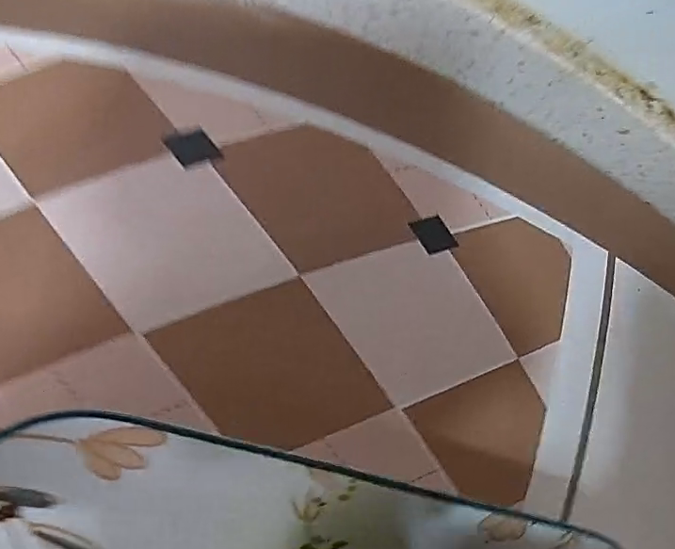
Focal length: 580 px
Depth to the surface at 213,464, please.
0.133 m from the camera.
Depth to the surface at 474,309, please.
0.195 m from the camera.
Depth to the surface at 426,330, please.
0.187 m from the camera.
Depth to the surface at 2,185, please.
0.151 m from the camera.
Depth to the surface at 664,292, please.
0.236 m from the camera.
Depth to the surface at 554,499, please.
0.194 m from the camera.
